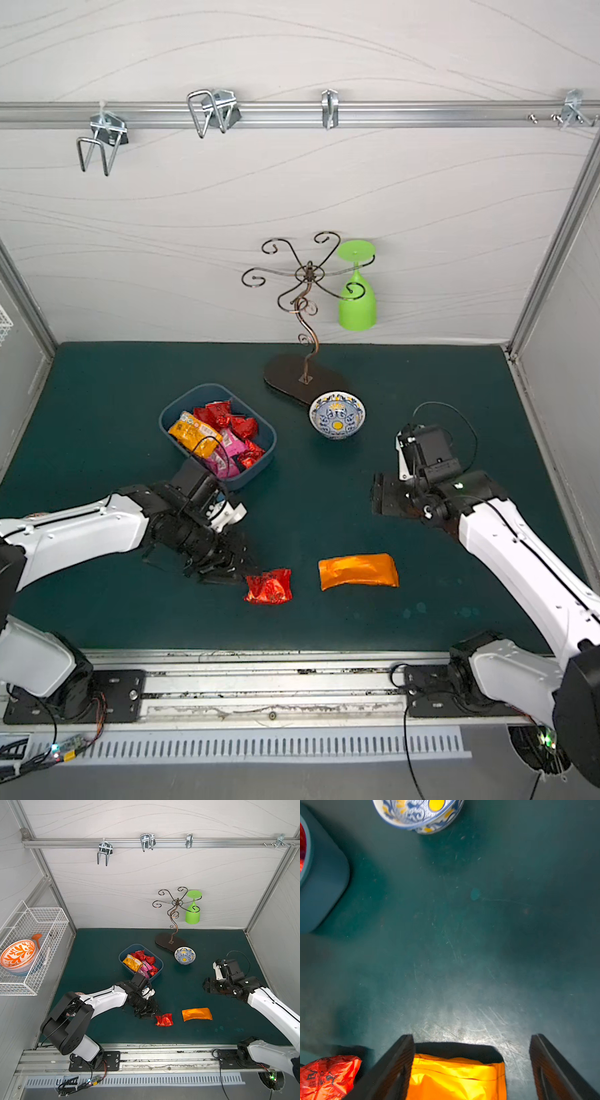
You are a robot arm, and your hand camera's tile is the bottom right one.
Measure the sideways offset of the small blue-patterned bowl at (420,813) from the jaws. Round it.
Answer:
6 cm to the left.
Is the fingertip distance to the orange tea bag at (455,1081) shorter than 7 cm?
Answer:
No.
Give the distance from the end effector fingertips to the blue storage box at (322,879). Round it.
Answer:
27 cm.
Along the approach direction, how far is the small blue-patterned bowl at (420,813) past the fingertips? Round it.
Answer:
22 cm.
